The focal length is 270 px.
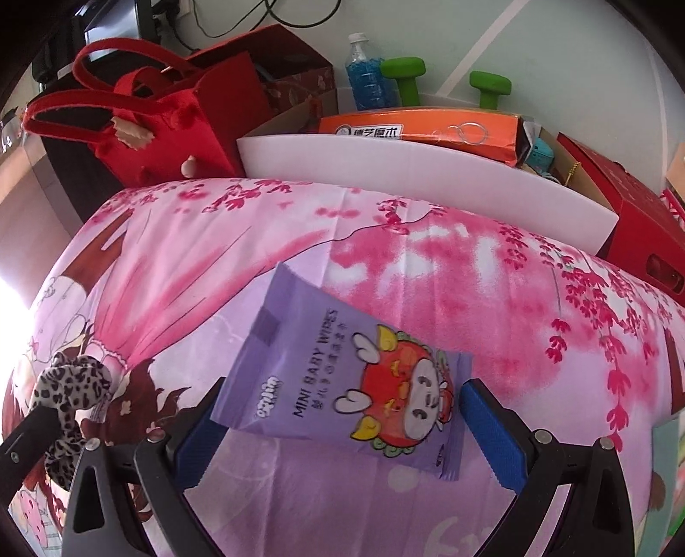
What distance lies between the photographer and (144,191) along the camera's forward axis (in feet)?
0.900

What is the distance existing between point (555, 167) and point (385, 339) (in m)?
0.423

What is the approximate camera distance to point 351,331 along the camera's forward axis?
95mm

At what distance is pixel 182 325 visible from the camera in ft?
0.453

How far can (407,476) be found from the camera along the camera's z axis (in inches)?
3.35

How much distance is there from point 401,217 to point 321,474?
0.170m

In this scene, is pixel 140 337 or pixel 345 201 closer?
pixel 140 337

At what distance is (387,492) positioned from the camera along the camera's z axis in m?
0.081

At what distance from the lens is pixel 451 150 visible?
191 mm

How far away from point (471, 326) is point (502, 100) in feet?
1.539

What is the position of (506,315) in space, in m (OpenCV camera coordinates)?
(0.095, 0.020, 0.131)

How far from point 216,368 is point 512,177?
0.254 metres

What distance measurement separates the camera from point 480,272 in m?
0.151

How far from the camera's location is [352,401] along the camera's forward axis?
0.082 m

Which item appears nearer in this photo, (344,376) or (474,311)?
(344,376)

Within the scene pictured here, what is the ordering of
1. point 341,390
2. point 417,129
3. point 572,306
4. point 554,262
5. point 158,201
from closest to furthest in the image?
point 341,390 < point 572,306 < point 554,262 < point 417,129 < point 158,201

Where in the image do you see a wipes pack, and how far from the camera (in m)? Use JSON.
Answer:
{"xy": [337, 377], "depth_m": 0.084}

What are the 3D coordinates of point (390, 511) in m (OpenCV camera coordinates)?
(0.019, 0.094, 0.075)
